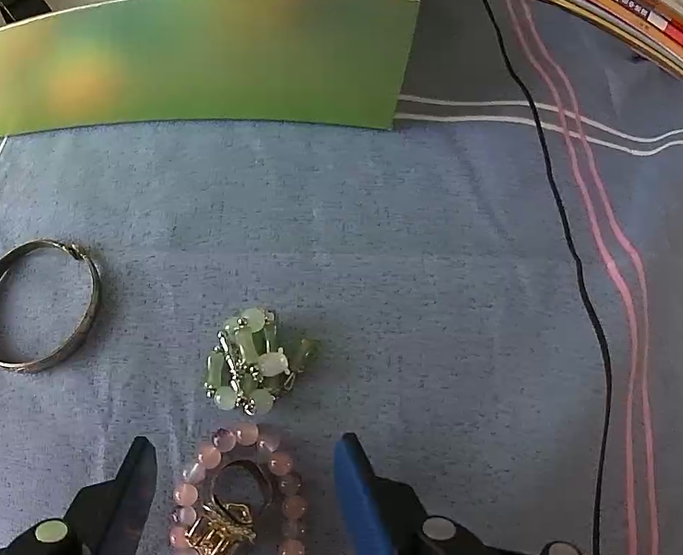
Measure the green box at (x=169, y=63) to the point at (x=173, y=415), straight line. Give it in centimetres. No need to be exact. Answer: Roughly 14 centimetres in a straight line.
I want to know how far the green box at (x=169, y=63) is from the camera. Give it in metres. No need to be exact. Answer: It's about 0.16 metres away.
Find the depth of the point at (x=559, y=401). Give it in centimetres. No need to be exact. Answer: Its depth is about 15 centimetres.
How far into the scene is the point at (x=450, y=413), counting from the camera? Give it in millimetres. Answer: Close to 148 millimetres.
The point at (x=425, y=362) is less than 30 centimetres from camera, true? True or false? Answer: true
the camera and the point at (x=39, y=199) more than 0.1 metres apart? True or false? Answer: true
